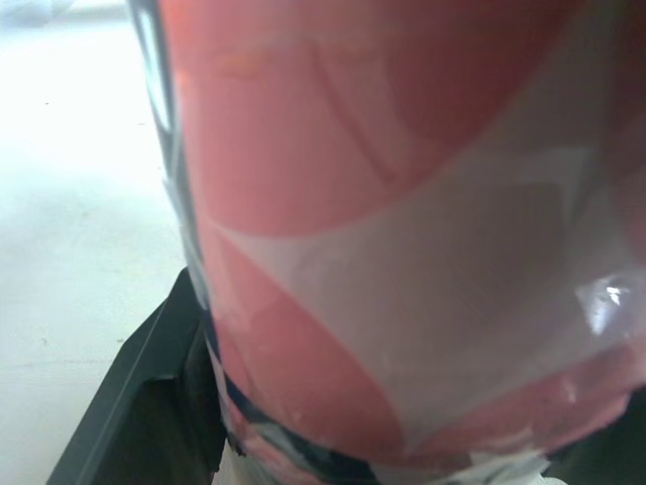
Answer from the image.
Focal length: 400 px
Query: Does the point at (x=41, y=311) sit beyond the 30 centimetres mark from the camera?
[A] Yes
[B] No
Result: B
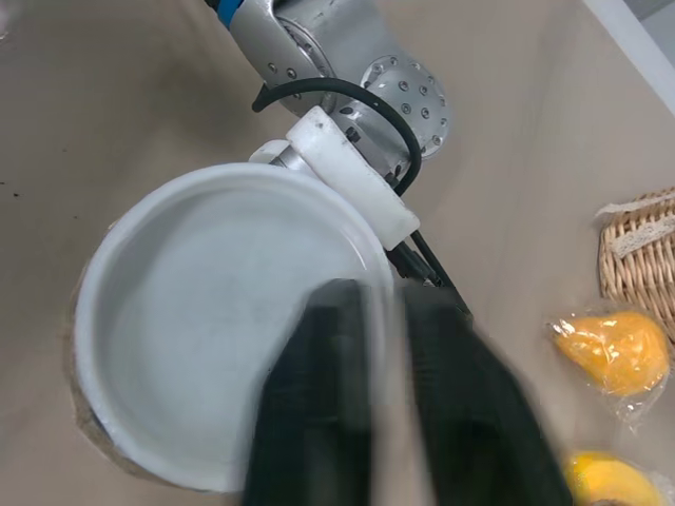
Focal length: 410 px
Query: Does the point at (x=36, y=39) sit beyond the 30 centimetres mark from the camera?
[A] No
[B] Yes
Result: A
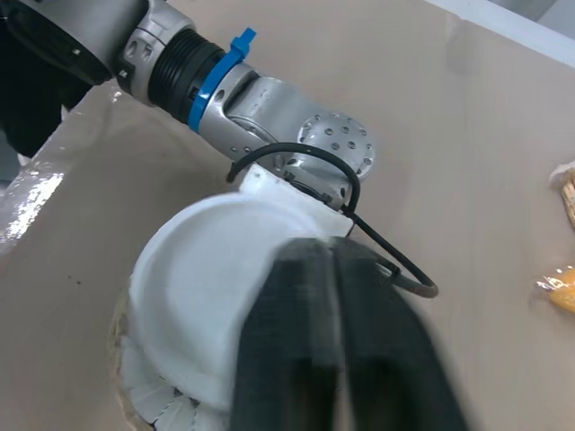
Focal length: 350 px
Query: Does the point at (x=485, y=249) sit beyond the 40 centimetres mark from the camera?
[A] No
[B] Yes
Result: A
